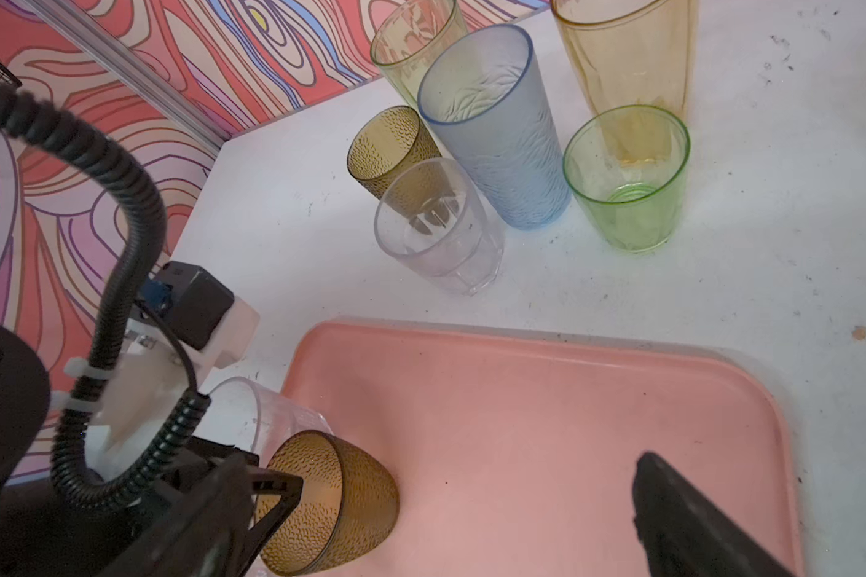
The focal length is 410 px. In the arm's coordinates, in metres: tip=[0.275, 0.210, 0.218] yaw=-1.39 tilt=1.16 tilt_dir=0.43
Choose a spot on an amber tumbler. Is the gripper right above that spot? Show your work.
Amber tumbler: at (342, 520)
Going straight down, the gripper lands at: (602, 522)
Error right in the picture: about -0.129 m
Error up in the picture: about 0.002 m
Picture right, in the arm's axes = (cos(yaw), sin(yaw)) = (cos(-1.39), sin(-1.39)) = (0.180, -0.984)
Picture up, in the arm's axes = (-sin(yaw), cos(yaw)) = (0.984, 0.180)
Move = error right * picture right + error up * picture up = -0.129 * (0.180, -0.984) + 0.002 * (0.984, 0.180) = (-0.021, 0.127) m
Goal = tip + move = (0.275, 0.210) + (-0.021, 0.127) = (0.254, 0.337) m
Length of the move = sqrt((-0.021)^2 + 0.127^2) = 0.129 m
Lined up (within 0.02 m)? 0.129 >= 0.02, so no
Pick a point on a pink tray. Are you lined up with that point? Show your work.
Pink tray: at (509, 431)
Going straight down, the gripper lands at: (602, 522)
Error right in the picture: about -0.050 m
Error up in the picture: about 0.052 m
Picture right, in the arm's axes = (cos(yaw), sin(yaw)) = (cos(-1.39), sin(-1.39)) = (0.180, -0.984)
Picture up, in the arm's axes = (-sin(yaw), cos(yaw)) = (0.984, 0.180)
Move = error right * picture right + error up * picture up = -0.050 * (0.180, -0.984) + 0.052 * (0.984, 0.180) = (0.042, 0.059) m
Goal = tip + move = (0.275, 0.210) + (0.042, 0.059) = (0.317, 0.269) m
Length of the move = sqrt(0.042^2 + 0.059^2) = 0.072 m
Lined up (within 0.02 m)? 0.072 >= 0.02, so no
